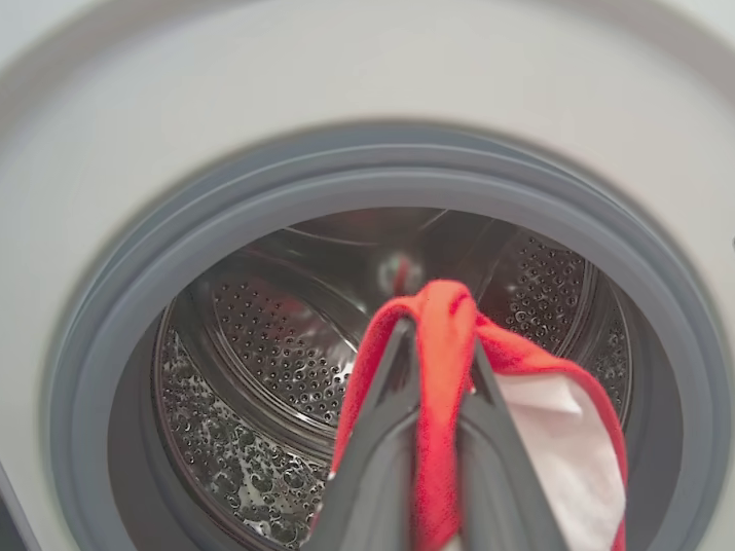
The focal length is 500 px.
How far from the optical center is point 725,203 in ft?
0.617

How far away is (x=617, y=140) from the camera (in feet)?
0.606

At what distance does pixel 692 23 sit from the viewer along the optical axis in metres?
0.160

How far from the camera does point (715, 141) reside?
182 millimetres

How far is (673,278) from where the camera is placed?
20.0 cm

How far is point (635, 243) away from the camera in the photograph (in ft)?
0.646

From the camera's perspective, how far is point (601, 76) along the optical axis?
6.97 inches

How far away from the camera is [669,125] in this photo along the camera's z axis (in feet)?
0.595

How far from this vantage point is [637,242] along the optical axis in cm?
19.7
